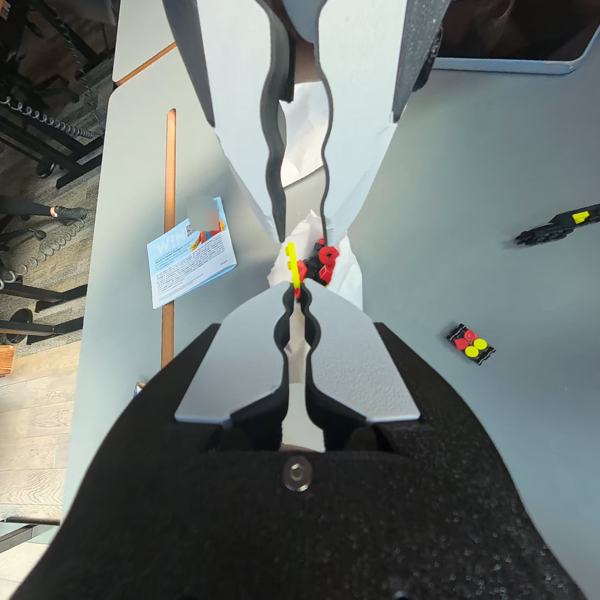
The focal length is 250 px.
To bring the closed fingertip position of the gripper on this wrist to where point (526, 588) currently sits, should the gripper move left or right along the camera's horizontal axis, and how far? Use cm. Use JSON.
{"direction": "right", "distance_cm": 3.4}

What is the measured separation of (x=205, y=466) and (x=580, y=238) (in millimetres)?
274

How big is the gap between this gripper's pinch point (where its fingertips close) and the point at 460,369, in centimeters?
14.8

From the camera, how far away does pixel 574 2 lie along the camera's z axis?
0.706 ft

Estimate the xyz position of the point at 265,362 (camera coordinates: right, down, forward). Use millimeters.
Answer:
(-11, 20, 79)

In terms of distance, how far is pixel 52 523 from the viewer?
125.6 cm

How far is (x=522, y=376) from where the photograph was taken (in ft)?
0.589

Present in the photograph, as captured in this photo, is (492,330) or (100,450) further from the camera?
(492,330)

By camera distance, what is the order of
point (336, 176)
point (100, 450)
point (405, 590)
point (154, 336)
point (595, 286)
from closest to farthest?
point (405, 590), point (100, 450), point (336, 176), point (595, 286), point (154, 336)

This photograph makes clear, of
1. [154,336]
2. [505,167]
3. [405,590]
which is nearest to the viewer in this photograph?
[405,590]

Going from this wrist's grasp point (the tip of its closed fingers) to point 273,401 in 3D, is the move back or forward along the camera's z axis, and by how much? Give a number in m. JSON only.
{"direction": "back", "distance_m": 0.075}

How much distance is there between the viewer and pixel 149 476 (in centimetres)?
5.3

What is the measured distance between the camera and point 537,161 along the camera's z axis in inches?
8.13

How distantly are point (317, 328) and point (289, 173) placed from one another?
25.0cm

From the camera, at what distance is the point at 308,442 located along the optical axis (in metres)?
0.222

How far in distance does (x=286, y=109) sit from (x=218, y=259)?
0.682 ft

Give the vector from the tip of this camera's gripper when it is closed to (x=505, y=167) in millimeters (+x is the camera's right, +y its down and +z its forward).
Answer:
(175, -104, 71)

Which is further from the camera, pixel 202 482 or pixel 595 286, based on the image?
pixel 595 286

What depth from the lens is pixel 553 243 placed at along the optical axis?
0.625 ft

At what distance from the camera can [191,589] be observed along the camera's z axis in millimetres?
37

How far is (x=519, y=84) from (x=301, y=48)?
23.3 cm

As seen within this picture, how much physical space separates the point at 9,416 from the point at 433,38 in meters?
2.516

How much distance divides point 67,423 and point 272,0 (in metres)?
1.948

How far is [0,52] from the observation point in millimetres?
1421

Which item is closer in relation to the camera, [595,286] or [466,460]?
[466,460]

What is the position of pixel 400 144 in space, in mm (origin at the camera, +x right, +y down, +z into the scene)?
(102, -158, 255)

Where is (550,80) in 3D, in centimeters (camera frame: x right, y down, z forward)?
(21.6, -18.9, 21.7)
